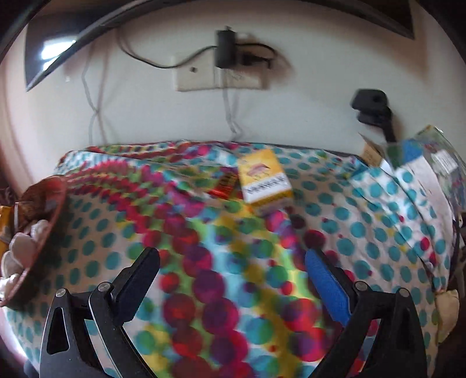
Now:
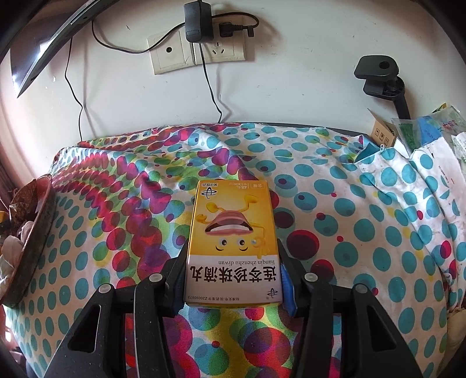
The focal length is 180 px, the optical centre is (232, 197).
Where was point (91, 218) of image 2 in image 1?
[118, 221]
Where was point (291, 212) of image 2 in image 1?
[302, 217]
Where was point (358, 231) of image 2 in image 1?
[353, 230]
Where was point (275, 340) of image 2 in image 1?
[306, 308]
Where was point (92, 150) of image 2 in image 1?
[108, 156]
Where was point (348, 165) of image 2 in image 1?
[343, 181]
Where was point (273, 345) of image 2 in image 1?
[305, 312]
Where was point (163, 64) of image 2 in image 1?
[185, 82]
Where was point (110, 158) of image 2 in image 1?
[131, 166]
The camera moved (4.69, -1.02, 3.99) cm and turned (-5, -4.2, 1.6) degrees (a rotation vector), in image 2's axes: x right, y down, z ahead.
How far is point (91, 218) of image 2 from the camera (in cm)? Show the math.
Same point in image 1: (118, 221)
Lens distortion: too large to triangulate
Depth by eye ≈ 18.2 cm
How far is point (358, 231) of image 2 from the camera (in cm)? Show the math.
Same point in image 1: (353, 230)
Lens distortion: too large to triangulate
Depth by eye ≈ 13.7 cm
